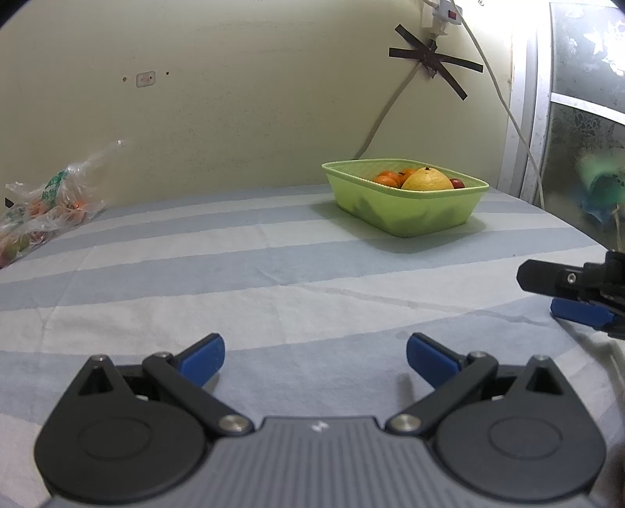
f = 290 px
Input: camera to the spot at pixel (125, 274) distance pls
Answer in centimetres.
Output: 23.0 centimetres
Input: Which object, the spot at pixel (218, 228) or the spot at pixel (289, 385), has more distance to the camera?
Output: the spot at pixel (218, 228)
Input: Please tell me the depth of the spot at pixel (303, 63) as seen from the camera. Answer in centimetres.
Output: 38.7 centimetres
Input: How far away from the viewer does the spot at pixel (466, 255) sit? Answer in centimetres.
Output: 25.9 centimetres
